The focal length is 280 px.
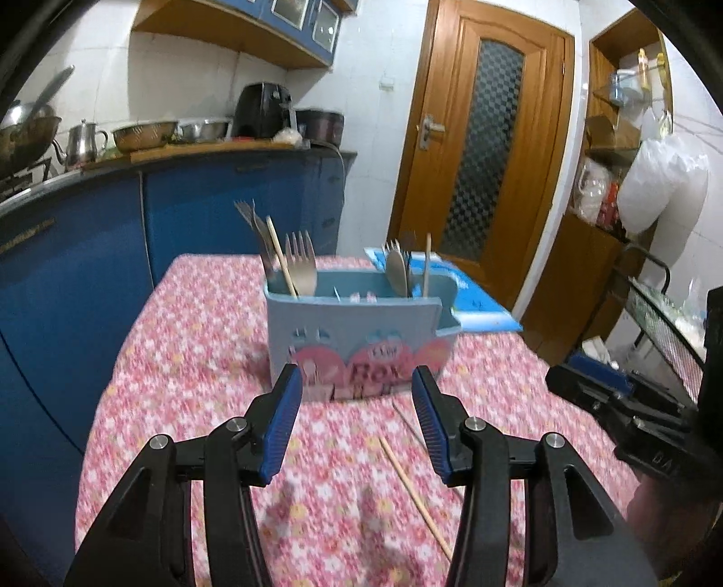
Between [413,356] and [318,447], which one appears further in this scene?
[413,356]

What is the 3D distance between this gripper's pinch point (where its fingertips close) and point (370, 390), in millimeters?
144

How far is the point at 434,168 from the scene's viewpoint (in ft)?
4.088

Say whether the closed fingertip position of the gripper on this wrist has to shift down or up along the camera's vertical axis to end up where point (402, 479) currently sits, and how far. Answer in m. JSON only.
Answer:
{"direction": "down", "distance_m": 0.110}

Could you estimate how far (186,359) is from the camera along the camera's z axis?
25.8 cm

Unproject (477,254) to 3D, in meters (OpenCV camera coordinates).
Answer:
(0.655, -0.261, 1.448)

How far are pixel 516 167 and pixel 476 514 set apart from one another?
5.126ft

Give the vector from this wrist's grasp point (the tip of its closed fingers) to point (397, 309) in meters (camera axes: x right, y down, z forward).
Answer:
(0.030, -0.028, 0.088)

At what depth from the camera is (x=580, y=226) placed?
3.093ft

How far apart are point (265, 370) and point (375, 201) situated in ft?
4.624

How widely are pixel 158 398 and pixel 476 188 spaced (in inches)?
59.06

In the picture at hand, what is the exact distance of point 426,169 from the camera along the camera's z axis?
125.2 cm

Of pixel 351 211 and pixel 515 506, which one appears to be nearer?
pixel 515 506

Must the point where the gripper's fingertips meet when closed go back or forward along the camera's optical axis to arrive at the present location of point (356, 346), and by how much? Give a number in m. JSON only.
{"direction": "forward", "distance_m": 0.097}

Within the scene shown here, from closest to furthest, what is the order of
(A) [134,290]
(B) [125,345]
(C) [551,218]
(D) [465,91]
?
1. (B) [125,345]
2. (A) [134,290]
3. (D) [465,91]
4. (C) [551,218]

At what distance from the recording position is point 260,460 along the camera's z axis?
64mm

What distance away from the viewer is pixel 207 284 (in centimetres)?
39.0

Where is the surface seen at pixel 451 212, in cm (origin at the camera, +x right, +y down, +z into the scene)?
(47.8, -46.7, 136.2)

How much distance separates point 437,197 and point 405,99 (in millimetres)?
587

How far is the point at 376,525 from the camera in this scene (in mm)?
154

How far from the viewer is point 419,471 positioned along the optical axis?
0.199 m

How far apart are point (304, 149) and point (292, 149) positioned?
100 mm

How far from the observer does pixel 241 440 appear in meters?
0.068

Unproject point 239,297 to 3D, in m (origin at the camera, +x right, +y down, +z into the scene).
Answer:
(-0.176, -0.005, 0.379)

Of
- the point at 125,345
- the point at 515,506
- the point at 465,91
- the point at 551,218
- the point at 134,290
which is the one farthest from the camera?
the point at 551,218

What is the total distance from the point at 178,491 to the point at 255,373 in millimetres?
234

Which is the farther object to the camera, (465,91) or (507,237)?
(507,237)
